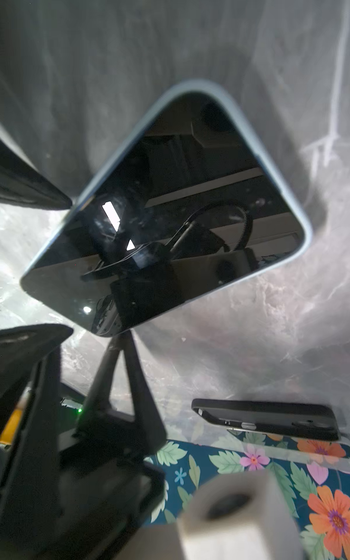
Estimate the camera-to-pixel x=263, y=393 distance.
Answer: 0.210m
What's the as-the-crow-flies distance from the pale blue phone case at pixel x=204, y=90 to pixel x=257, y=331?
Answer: 0.137m
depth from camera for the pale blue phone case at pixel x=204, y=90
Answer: 0.062m
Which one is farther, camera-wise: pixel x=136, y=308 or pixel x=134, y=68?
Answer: pixel x=136, y=308
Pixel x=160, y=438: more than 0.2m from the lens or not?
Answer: no
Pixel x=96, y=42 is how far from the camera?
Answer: 0.061m
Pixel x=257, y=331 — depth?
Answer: 0.141m
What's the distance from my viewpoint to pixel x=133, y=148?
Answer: 0.074m
